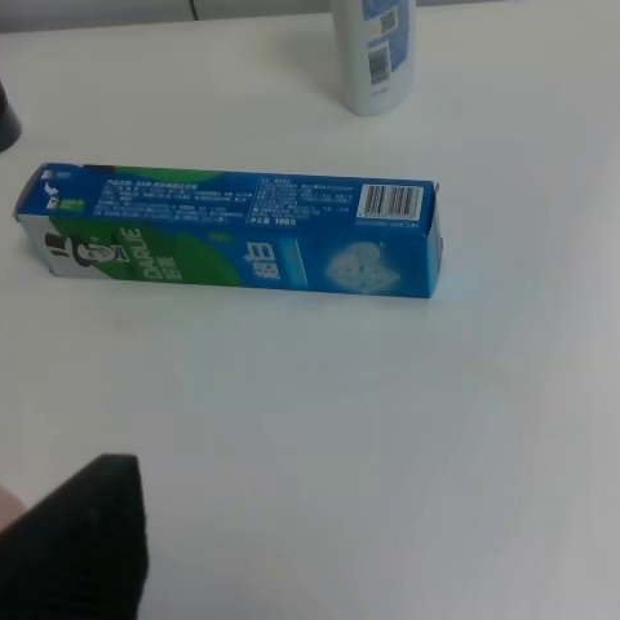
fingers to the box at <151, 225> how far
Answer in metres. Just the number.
0.361
